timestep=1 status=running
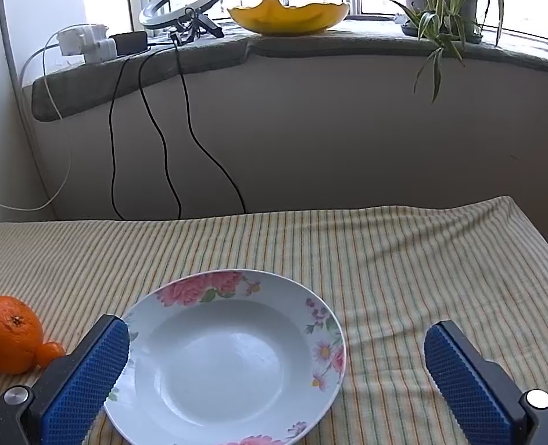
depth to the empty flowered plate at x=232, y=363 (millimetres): 262
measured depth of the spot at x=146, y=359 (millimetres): 255
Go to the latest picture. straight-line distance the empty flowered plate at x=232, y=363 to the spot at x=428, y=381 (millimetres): 150
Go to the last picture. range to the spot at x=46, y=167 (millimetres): 606
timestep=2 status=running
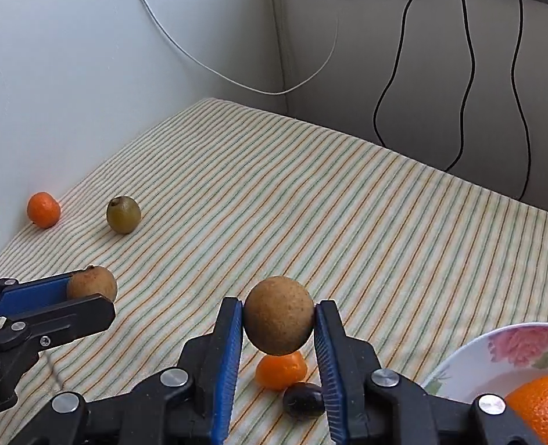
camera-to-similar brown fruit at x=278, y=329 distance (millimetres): 108
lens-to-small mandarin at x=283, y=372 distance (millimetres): 185
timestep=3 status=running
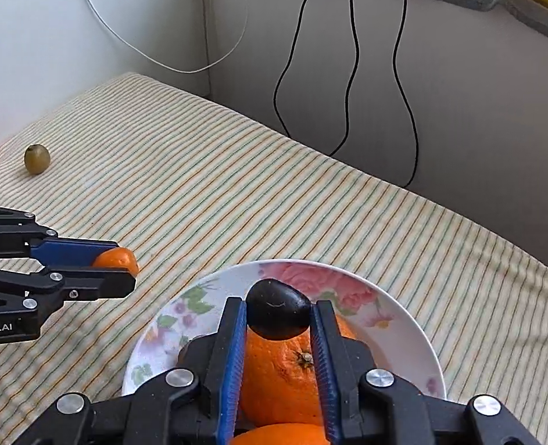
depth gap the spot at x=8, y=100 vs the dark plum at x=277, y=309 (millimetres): 249
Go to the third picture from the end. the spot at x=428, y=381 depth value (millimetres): 232
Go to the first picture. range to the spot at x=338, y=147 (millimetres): 554
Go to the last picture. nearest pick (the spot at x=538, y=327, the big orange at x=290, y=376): big orange at x=290, y=376
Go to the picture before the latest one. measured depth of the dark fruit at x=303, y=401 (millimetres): 171
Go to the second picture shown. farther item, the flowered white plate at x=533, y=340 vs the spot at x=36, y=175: spot at x=36, y=175
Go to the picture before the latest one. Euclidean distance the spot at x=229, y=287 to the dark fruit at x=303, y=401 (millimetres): 106
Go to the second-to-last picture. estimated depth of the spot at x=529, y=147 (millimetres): 371
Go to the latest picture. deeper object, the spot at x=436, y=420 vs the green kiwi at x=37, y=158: green kiwi at x=37, y=158
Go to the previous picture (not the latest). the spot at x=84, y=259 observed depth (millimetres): 285
